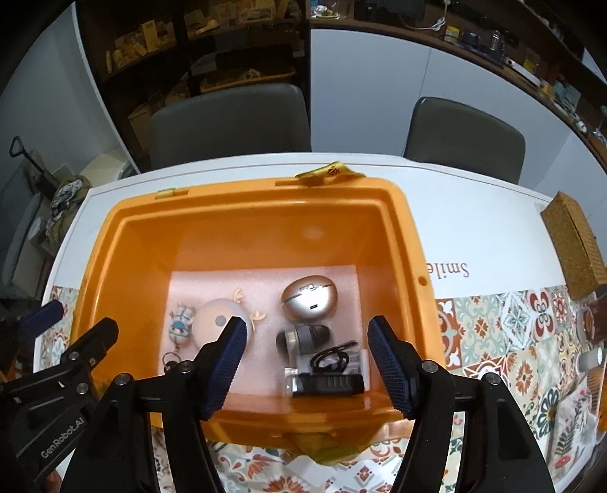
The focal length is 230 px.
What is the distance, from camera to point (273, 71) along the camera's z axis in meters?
0.69

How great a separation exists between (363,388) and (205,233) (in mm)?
219

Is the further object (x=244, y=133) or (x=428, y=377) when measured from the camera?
(x=244, y=133)

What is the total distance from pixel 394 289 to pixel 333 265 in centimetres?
12.9

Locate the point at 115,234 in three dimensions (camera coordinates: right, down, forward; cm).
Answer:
(-19.9, -2.8, 18.3)

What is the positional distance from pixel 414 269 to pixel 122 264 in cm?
26.9

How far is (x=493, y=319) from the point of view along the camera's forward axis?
0.871 feet

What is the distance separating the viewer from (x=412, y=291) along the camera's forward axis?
0.14 m

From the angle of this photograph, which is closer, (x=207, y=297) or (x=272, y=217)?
(x=272, y=217)

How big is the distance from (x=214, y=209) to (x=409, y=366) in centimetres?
18.9

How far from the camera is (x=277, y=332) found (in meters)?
0.26

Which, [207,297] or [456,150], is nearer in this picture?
[207,297]

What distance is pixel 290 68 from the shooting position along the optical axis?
70.9cm

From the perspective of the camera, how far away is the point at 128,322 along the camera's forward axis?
191mm

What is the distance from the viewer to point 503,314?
26.7 cm

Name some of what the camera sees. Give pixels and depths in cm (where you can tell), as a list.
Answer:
- black rectangular gadget (330, 385): 19.8 cm
- woven box (573, 246)
- pink foam sheet (261, 281): 28.8 cm
- black round charger (303, 337): 22.5 cm
- looped strap (334, 358): 21.6 cm
- silver egg-shaped case (309, 297): 24.7 cm

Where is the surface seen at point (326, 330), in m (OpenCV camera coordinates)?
(0.020, 0.072, 0.235)

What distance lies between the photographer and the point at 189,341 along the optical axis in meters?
0.25
